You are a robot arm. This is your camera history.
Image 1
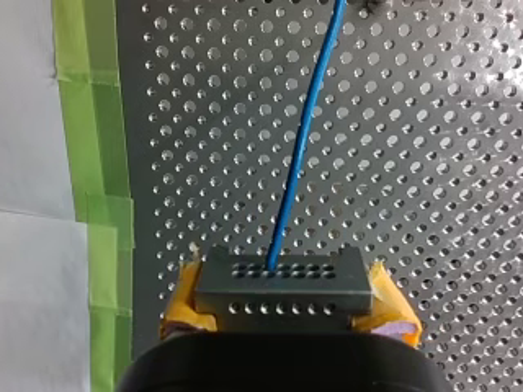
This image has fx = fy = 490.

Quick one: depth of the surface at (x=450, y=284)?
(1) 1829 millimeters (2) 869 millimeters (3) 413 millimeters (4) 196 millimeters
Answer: 3
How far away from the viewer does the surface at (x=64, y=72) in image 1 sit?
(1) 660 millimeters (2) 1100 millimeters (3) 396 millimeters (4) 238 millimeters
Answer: 3
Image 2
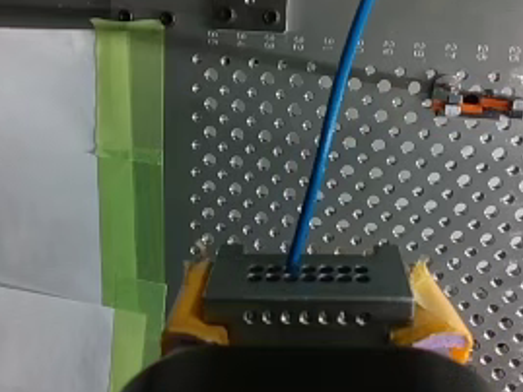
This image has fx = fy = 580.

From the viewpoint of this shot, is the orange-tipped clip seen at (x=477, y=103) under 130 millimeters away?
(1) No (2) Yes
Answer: 1
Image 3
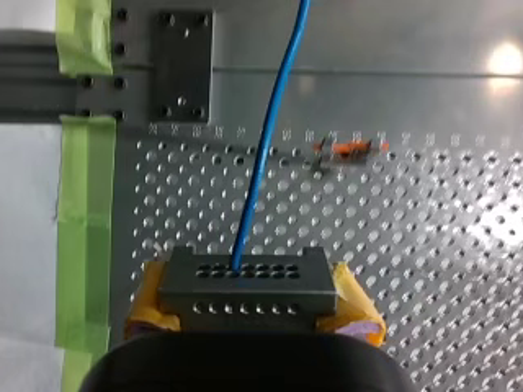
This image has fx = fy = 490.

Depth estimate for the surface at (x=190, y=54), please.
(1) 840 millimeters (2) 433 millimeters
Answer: 2
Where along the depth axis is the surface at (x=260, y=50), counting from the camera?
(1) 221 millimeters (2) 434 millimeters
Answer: 2
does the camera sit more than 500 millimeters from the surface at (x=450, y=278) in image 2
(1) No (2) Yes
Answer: 1
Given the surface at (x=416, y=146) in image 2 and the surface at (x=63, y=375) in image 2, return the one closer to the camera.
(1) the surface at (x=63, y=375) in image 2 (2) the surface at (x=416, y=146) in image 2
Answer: 2
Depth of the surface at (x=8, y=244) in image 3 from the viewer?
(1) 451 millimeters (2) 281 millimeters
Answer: 1
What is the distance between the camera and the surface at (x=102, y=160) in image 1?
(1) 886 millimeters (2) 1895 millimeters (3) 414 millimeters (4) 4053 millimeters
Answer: 3
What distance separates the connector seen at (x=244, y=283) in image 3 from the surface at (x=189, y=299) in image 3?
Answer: 14 millimeters.
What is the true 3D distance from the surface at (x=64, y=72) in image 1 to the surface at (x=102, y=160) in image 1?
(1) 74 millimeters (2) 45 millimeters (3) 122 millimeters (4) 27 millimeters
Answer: 1
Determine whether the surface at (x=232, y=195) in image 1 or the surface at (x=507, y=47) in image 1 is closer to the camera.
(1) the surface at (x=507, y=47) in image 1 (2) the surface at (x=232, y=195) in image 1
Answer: 1
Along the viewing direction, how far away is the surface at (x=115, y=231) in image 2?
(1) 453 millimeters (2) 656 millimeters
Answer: 1
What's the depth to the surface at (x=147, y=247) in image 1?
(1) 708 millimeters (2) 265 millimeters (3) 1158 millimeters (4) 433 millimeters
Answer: 4
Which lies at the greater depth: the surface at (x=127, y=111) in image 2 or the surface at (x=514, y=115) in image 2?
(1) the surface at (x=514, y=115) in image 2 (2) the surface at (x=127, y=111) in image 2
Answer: 2
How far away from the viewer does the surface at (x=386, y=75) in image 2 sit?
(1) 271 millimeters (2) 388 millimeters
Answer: 2
